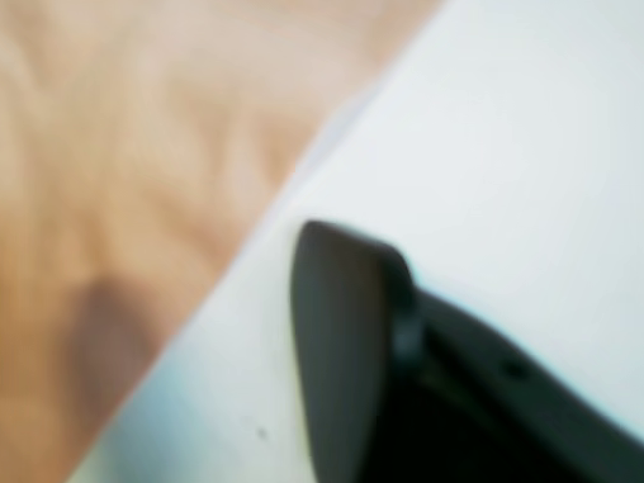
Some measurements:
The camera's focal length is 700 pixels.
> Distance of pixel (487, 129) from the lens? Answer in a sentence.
Along the camera's viewing axis, pixel (487, 129) is 121 millimeters out.
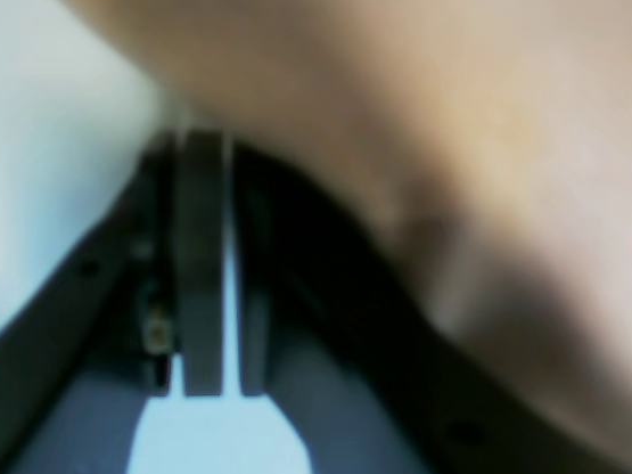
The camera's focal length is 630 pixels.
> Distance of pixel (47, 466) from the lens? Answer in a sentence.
Along the camera's viewing axis, pixel (47, 466) is 60 millimeters out.
